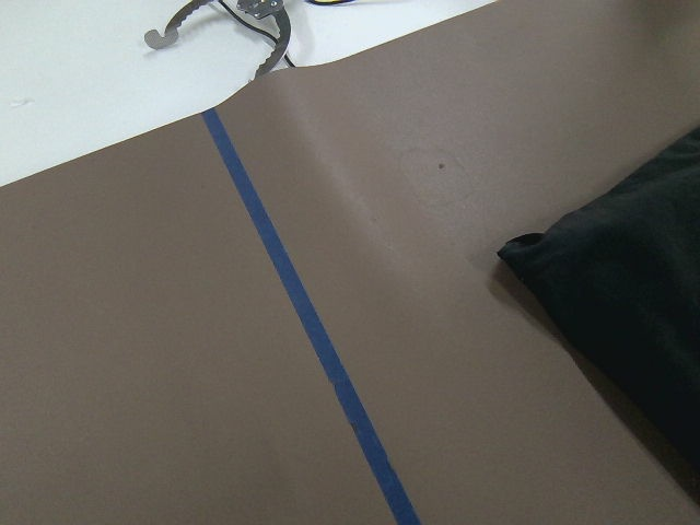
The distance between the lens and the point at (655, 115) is thirty-five centimetres.
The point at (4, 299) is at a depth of thirty centimetres.
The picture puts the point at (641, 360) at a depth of twenty-six centimetres.
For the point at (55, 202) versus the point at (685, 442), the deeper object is the point at (55, 202).
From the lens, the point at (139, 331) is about twenty-nine centimetres away.
